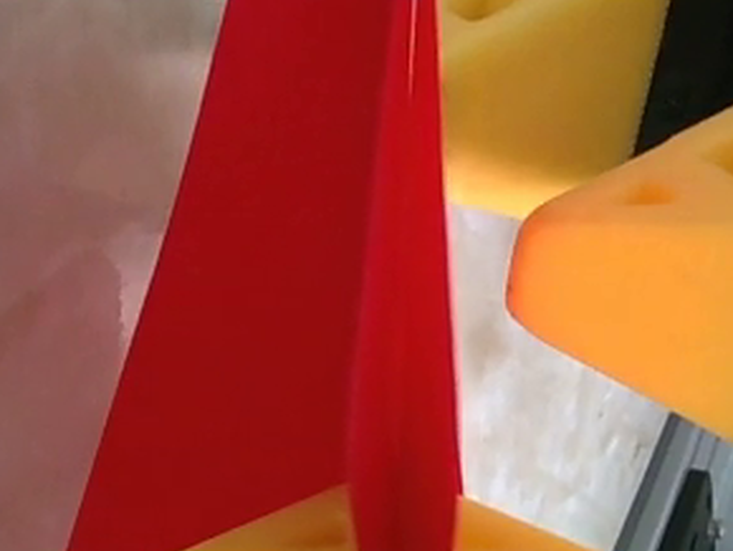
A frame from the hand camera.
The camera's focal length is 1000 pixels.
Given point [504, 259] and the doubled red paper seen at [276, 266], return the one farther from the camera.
point [504, 259]
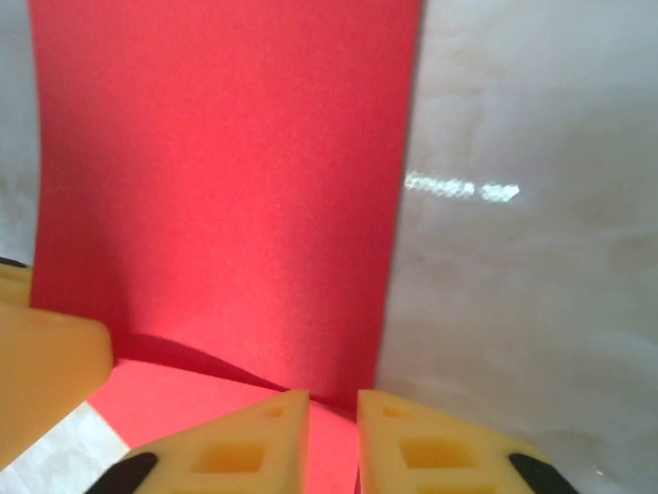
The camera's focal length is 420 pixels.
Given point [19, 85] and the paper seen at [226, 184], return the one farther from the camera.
point [19, 85]
